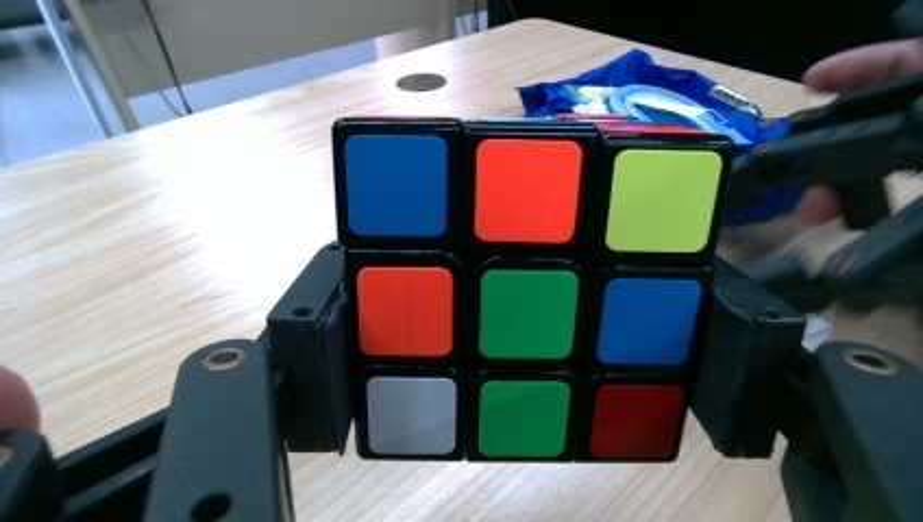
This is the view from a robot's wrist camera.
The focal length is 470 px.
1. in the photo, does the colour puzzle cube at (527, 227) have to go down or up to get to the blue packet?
up
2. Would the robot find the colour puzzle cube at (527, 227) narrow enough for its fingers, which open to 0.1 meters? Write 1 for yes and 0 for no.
1
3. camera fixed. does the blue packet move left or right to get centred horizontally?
left
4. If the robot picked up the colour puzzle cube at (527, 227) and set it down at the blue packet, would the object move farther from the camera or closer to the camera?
farther
